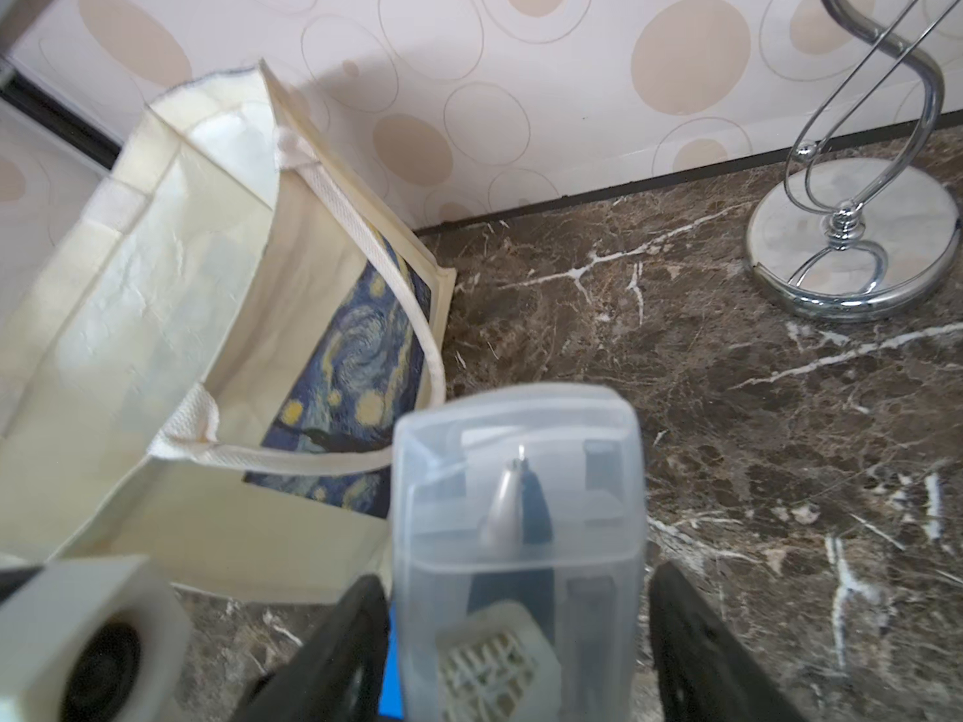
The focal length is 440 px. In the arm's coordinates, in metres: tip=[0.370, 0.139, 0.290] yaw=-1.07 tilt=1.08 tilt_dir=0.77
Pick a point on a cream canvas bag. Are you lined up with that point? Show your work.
Cream canvas bag: at (96, 362)
Spot straight below the gripper: (693, 623)
Offset right in the picture ≈ -0.395 m
Offset up in the picture ≈ 0.163 m
Picture right, in the arm's axes = (cos(yaw), sin(yaw)) = (cos(-1.07), sin(-1.07)) = (0.480, -0.877)
Picture up, in the arm's axes = (-sin(yaw), cos(yaw)) = (0.877, 0.480)
Move = offset right * picture right + offset up * picture up = -0.395 * (0.480, -0.877) + 0.163 * (0.877, 0.480) = (-0.047, 0.425) m
Goal = tip + move = (0.370, 0.139) + (-0.047, 0.425) = (0.323, 0.564) m
Length of the move = sqrt((-0.047)^2 + 0.425^2) = 0.428 m
Lined up (within 0.02 m)? 0.428 >= 0.02, so no
